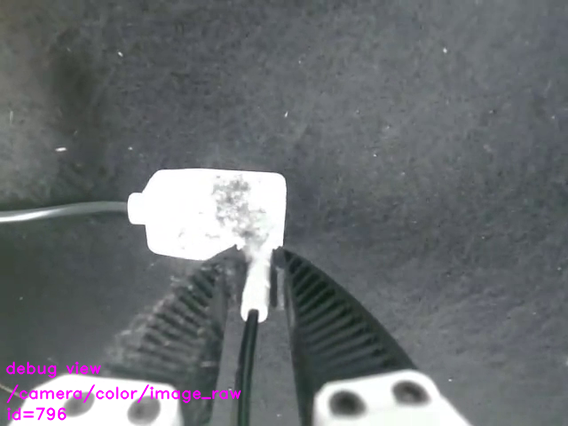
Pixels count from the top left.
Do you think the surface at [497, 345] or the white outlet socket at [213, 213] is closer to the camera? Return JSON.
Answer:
{"result": "white outlet socket at [213, 213]"}
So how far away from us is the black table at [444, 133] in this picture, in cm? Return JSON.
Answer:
{"result_cm": 14.0}
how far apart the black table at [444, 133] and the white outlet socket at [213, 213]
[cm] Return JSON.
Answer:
{"result_cm": 8.6}
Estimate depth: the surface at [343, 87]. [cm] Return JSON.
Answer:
{"result_cm": 13.4}
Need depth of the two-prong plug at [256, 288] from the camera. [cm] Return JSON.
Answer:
{"result_cm": 12.9}
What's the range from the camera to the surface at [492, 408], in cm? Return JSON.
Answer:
{"result_cm": 20.1}
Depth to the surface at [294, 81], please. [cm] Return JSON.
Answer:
{"result_cm": 13.4}
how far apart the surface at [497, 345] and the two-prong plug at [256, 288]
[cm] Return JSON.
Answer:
{"result_cm": 12.4}
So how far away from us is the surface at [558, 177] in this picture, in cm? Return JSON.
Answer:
{"result_cm": 14.5}
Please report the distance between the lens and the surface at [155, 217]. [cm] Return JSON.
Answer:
{"result_cm": 15.5}
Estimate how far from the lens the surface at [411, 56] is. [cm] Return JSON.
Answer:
{"result_cm": 12.9}
